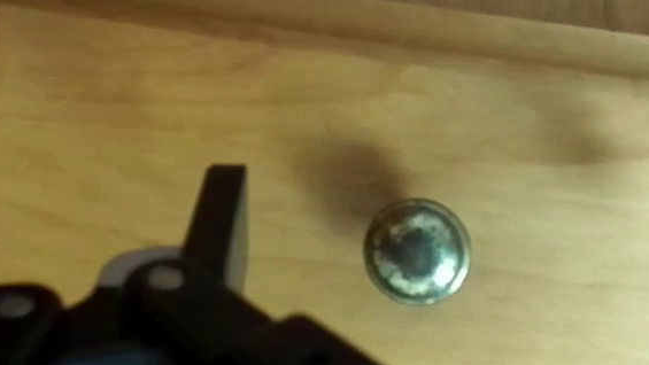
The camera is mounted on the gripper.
- distance from the surface at (238, 136) to the surface at (71, 141): 3.7 cm
- distance from the surface at (540, 30) to the surface at (219, 132): 7.6 cm
- distance from the surface at (201, 5) to the surface at (393, 248): 7.1 cm
- the surface at (71, 141) distance to camera: 18.2 cm
- the surface at (238, 136) range from camera: 18.0 cm
- the surface at (455, 256) depth: 16.6 cm
- camera-to-surface at (393, 248) distance: 16.6 cm
- the surface at (201, 5) depth from viewpoint: 18.9 cm
